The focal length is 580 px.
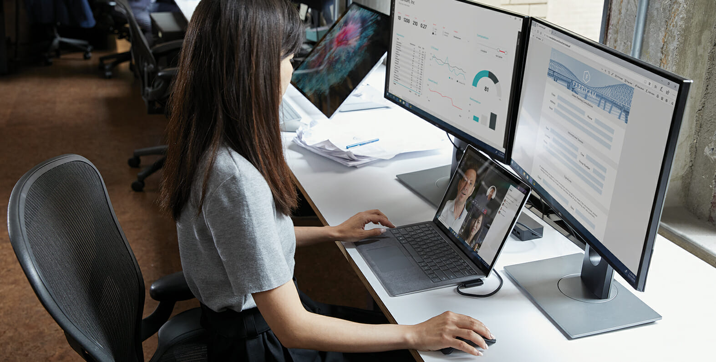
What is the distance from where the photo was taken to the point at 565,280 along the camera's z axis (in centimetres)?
109

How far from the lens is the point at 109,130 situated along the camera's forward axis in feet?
12.4

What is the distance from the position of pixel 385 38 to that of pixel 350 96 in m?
0.44

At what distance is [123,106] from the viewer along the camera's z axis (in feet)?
13.9

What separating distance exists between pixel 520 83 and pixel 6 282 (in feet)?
6.89

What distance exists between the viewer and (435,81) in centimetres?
143

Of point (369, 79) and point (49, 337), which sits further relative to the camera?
point (369, 79)

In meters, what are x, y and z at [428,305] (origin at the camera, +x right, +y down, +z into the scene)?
(0.13, 0.22, 1.04)

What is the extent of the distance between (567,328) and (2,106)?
4.38 meters

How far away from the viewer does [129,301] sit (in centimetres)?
106

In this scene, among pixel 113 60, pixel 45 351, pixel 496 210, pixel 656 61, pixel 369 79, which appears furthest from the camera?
pixel 113 60

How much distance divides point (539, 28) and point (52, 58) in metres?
5.41

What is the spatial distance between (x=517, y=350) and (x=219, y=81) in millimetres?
639

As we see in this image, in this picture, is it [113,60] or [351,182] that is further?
[113,60]

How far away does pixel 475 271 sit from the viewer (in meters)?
1.11

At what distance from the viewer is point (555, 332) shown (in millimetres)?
965

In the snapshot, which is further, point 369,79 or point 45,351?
point 369,79

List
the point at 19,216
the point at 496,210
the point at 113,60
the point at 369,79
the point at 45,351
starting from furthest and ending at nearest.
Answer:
1. the point at 113,60
2. the point at 369,79
3. the point at 45,351
4. the point at 496,210
5. the point at 19,216

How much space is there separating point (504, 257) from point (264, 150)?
553 millimetres

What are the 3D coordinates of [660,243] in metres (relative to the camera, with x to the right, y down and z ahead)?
(0.65, 0.13, 1.24)

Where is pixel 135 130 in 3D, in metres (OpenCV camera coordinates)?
(-1.47, -0.34, 3.80)

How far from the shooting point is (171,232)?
2650 millimetres

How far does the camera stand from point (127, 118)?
4004 millimetres
